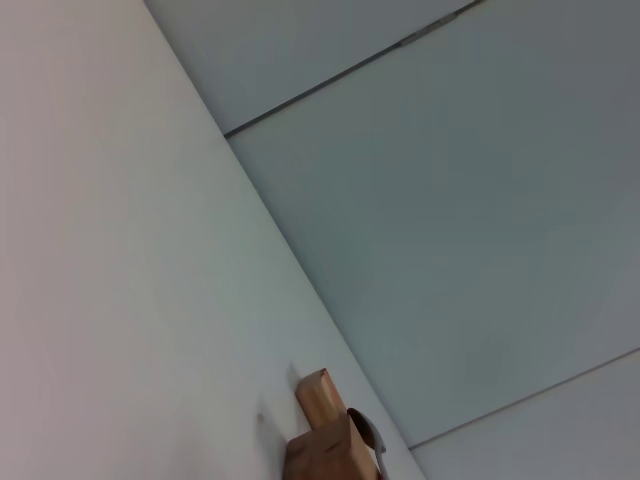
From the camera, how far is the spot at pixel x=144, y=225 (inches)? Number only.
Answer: 9.6
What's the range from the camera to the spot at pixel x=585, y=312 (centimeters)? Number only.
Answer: 61.9
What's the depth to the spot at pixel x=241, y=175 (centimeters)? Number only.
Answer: 54.9
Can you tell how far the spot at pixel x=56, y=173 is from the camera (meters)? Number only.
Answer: 0.193
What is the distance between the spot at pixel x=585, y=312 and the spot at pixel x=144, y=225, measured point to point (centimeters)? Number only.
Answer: 51.3
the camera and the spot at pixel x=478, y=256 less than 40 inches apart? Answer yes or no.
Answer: Yes.
